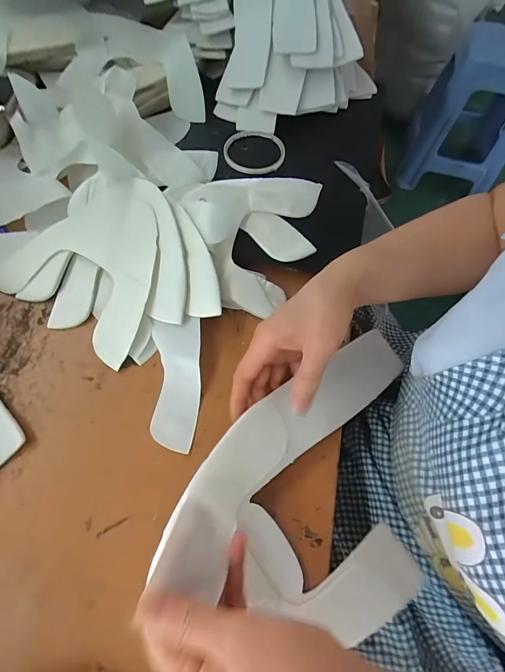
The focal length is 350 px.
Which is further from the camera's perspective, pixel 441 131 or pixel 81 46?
pixel 441 131

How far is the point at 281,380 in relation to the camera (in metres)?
0.338

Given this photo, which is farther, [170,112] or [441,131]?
[441,131]

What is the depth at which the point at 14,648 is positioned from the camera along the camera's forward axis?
25.2 cm

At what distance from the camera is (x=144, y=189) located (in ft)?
1.326

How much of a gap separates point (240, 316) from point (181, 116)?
331 millimetres

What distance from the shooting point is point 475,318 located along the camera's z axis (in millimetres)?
235

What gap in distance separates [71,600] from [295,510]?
0.614ft

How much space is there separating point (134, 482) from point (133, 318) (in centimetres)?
15.8

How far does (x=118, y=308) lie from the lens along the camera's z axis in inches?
14.47

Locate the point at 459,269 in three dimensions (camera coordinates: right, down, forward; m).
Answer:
(0.202, -0.066, 0.342)

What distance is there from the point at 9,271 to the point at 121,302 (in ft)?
0.462

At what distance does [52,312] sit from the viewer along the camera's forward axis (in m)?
0.374

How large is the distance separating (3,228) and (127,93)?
23.1cm

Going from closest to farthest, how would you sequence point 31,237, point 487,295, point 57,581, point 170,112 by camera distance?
point 487,295
point 57,581
point 31,237
point 170,112

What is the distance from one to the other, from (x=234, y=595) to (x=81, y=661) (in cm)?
12.8

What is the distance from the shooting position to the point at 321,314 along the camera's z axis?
284mm

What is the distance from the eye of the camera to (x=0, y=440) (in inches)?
12.05

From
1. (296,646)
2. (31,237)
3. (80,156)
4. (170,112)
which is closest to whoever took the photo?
(296,646)

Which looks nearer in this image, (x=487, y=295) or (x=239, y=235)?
(x=487, y=295)

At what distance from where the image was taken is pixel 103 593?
0.271 m

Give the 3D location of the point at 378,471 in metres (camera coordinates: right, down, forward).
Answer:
(0.126, 0.135, 0.348)

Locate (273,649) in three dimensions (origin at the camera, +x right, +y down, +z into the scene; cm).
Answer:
(1.2, 17.4, 19.3)
